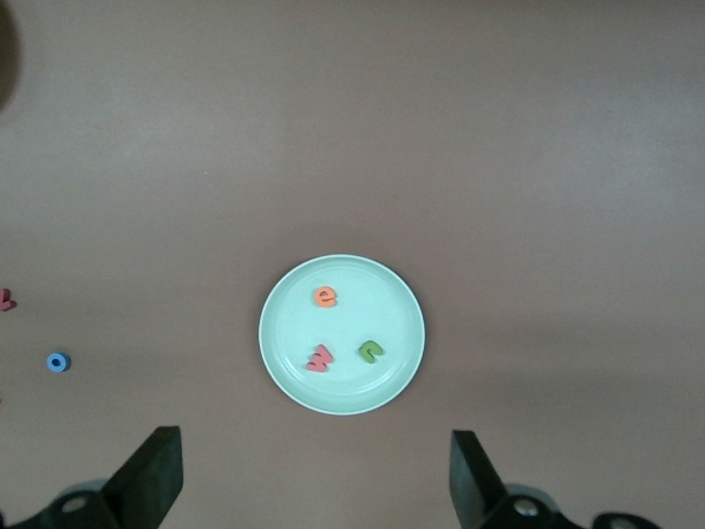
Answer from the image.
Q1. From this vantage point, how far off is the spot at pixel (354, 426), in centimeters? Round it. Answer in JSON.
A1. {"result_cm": 58}

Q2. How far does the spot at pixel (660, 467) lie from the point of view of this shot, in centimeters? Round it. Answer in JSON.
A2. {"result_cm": 58}

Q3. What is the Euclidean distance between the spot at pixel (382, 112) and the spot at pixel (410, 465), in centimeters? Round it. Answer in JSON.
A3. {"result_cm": 44}

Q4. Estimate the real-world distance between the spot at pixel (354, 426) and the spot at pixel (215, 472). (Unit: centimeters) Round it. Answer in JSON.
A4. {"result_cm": 20}

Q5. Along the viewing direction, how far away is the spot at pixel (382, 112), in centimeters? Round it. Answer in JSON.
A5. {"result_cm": 53}

